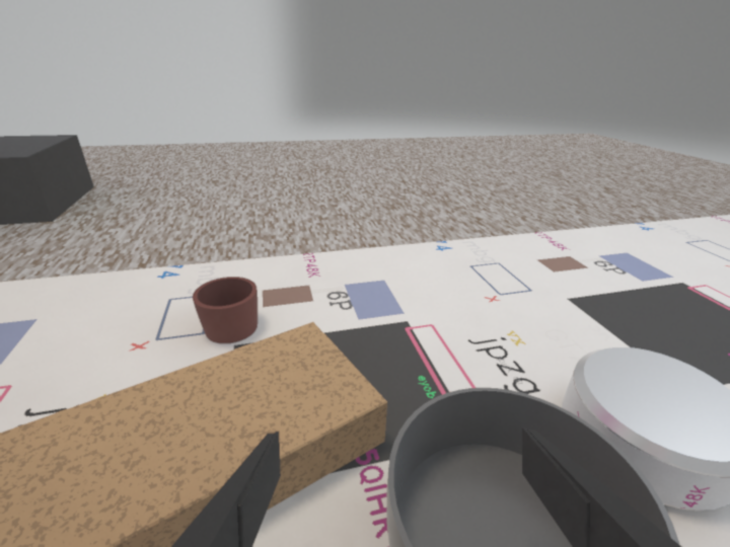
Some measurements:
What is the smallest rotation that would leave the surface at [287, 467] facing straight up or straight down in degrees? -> 90
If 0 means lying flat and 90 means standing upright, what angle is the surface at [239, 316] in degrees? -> 85
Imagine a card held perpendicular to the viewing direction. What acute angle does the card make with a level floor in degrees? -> 61
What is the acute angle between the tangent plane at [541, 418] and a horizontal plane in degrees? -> 89
